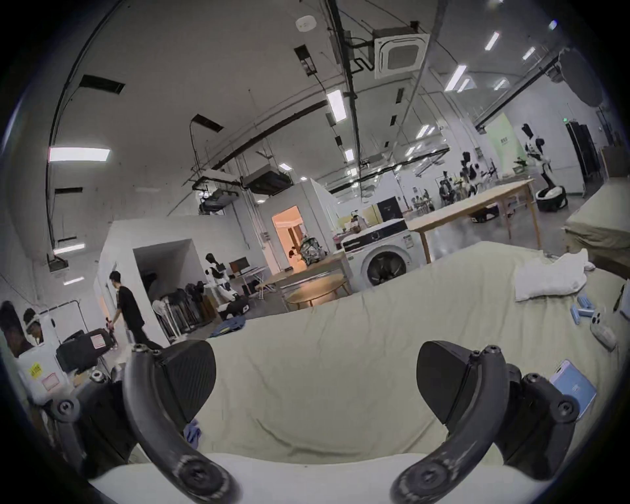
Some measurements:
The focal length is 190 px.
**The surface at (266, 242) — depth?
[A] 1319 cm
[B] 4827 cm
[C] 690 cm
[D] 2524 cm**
C

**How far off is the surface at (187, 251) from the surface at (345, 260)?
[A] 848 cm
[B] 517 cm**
B

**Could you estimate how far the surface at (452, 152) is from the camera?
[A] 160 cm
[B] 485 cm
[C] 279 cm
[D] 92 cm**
B

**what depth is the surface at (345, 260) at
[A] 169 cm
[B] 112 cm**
A

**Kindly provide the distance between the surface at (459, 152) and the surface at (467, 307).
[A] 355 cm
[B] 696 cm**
B

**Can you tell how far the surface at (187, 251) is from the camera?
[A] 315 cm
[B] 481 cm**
B

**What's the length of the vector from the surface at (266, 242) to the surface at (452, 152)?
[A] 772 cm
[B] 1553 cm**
A

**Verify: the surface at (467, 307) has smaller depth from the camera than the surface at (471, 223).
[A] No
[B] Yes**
B

